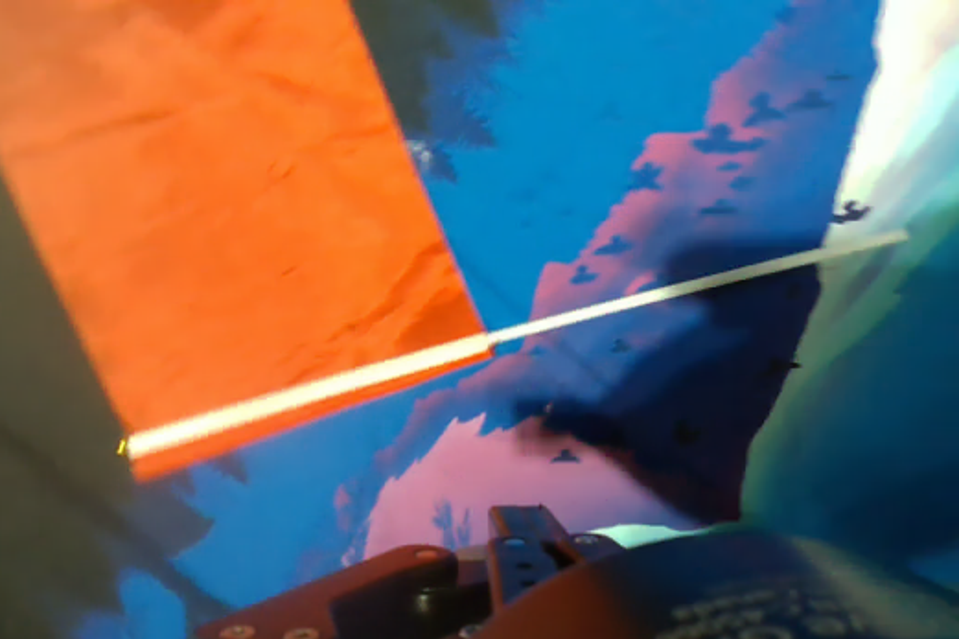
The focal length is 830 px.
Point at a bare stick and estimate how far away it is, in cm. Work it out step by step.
Location: (685, 291)
Edge pixels: (124, 448), (889, 230)
Apparent span = √((889 − 124)² + (448 − 230)²) = 795 px
Physical span ≈ 39.7 cm
Depth = focal length × physical span / apparent span = 830 × 39.7 / 795 = 41.4 cm
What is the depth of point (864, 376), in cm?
40.1
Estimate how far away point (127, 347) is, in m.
0.443
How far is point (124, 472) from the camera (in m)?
0.454
